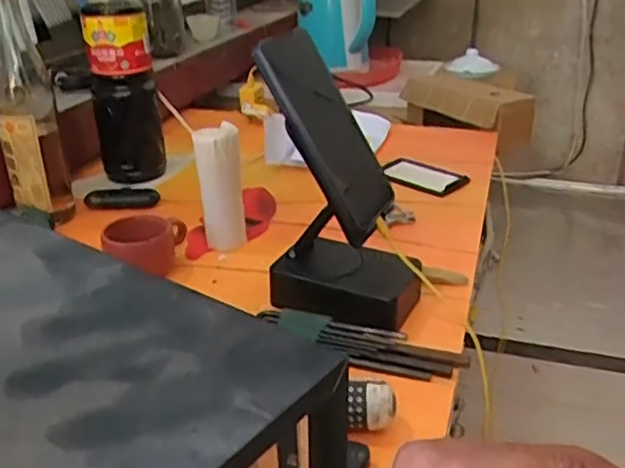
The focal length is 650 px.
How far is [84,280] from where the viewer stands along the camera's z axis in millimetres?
254

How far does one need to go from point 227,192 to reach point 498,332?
97.7cm

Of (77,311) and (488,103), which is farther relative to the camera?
(488,103)

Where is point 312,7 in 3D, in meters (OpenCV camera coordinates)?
(-0.001, -0.497, 1.428)

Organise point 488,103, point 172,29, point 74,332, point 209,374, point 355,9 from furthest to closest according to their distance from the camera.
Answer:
point 355,9, point 172,29, point 488,103, point 74,332, point 209,374

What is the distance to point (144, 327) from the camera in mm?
223

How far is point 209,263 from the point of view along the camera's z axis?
2.160ft

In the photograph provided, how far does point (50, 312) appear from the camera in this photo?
0.766ft

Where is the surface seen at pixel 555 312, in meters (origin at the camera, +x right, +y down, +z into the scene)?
(0.557, 0.180, 1.494)

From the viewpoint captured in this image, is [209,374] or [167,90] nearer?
[209,374]

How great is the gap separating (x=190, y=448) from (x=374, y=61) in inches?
54.91

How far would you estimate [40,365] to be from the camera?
0.205 meters

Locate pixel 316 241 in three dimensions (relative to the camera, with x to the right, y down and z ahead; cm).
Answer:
(0.4, 0.7, 60.9)

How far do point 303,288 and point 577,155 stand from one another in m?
1.520

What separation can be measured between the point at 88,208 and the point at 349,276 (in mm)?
365

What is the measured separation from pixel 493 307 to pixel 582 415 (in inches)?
12.92

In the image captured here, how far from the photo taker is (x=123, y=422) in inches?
7.19

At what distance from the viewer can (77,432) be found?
179 millimetres

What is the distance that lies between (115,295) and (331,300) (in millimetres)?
322

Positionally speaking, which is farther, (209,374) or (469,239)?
(469,239)

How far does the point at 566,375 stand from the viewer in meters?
1.288

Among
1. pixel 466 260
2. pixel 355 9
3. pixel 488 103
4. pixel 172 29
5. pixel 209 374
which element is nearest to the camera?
pixel 209 374

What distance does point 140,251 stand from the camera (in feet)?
1.999
